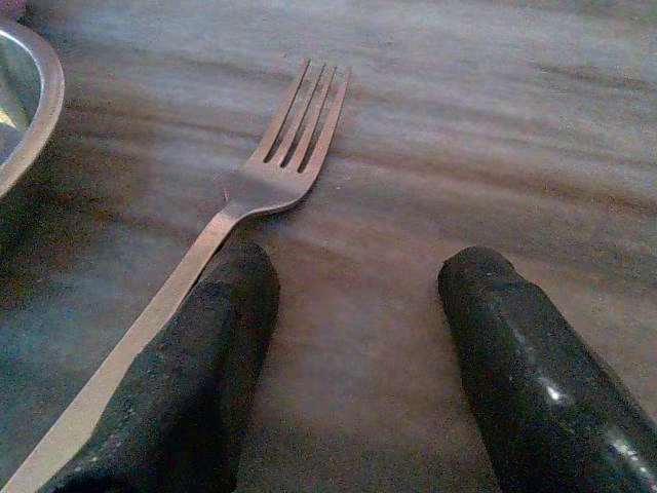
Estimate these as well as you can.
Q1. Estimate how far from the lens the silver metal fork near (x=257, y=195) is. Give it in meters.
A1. About 0.115 meters.

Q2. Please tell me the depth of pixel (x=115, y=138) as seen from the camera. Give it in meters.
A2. 0.134 meters or so.

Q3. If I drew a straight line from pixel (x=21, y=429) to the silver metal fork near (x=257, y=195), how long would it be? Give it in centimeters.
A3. Estimated: 7.3 centimeters.

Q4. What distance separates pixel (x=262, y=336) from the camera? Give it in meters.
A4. Estimated at 0.088 meters.

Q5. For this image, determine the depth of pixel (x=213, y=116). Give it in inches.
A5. Pixel (x=213, y=116) sits about 5.6 inches away.

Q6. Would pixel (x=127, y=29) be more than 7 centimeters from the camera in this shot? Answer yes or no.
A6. Yes.

